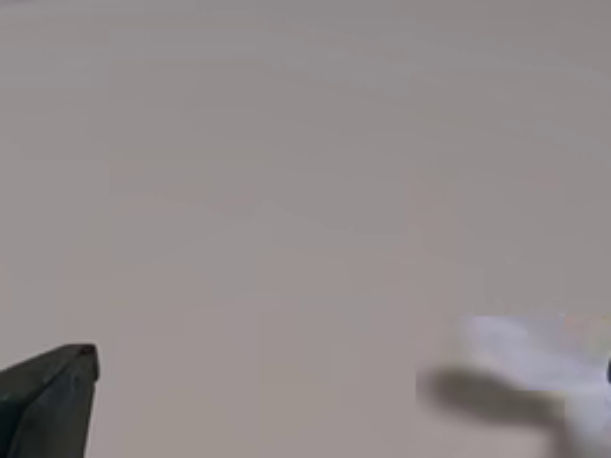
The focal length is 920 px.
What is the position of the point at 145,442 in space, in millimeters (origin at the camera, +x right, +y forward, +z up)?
(-38, 211, -50)

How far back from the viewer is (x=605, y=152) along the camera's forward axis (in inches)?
14.11

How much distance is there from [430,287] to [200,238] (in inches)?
2.82

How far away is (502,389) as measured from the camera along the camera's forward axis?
23.8 centimetres

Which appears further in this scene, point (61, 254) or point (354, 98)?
point (354, 98)

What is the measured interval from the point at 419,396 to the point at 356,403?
0.017 metres

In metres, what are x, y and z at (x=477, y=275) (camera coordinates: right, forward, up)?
(0.052, 0.282, -0.015)

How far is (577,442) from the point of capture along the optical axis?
0.719 feet

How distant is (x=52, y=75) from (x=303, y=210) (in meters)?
0.134

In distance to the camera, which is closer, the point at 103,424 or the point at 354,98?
the point at 103,424

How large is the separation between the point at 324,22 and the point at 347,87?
0.073 metres

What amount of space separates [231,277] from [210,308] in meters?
0.016

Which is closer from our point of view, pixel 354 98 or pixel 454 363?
pixel 454 363

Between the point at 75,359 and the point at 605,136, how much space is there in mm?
300

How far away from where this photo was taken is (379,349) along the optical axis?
248 mm

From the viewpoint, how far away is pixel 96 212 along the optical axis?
290mm

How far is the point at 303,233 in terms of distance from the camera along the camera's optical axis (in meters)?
0.291

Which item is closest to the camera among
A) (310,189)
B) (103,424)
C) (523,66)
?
(103,424)

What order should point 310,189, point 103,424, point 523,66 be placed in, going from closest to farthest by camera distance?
point 103,424, point 310,189, point 523,66

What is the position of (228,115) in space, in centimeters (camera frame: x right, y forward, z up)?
(-3.0, 35.6, 4.3)

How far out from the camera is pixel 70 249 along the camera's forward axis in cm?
27.2

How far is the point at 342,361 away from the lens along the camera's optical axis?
24.2 centimetres

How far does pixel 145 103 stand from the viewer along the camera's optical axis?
14.05 inches
